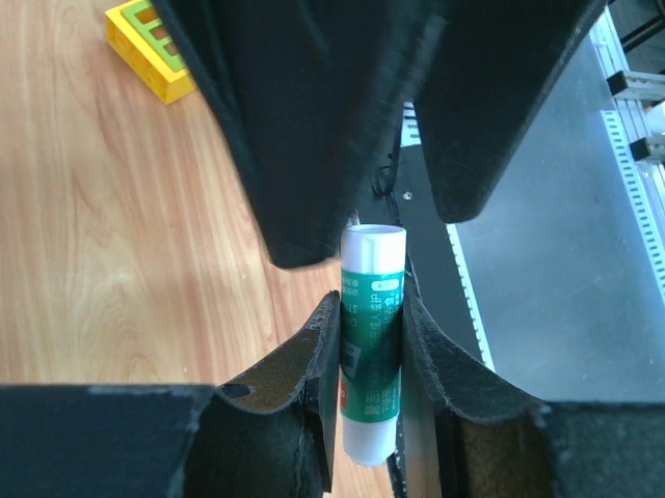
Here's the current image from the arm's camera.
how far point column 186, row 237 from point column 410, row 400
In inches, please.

11.3 in.

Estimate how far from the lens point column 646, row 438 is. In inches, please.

1.2 in.

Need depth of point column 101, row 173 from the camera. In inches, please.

13.2 in.

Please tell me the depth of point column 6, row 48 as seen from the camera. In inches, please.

13.0 in.

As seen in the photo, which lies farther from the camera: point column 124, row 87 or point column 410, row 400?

Point column 124, row 87.

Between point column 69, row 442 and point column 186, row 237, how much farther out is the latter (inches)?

12.4 in.

